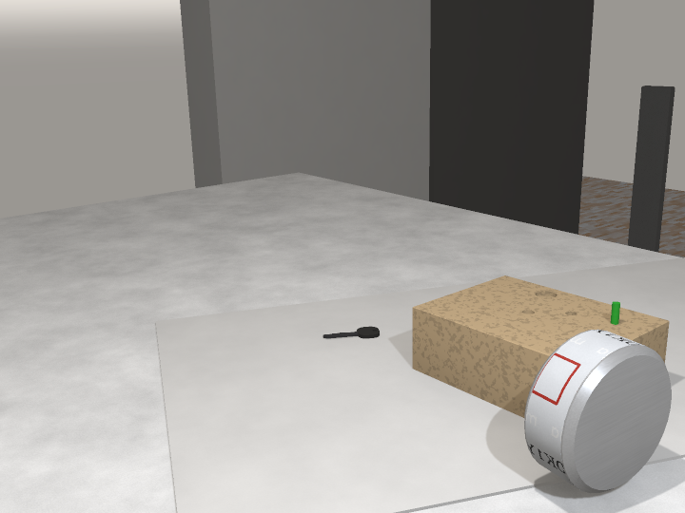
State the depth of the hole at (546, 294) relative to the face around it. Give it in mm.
3
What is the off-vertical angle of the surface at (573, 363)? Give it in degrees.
56
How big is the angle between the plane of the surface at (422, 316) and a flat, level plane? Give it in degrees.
89
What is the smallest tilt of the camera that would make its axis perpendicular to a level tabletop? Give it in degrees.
73
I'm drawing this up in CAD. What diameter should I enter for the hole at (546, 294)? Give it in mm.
16
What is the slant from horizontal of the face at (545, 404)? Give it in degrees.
70
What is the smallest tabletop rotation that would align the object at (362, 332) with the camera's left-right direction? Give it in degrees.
9
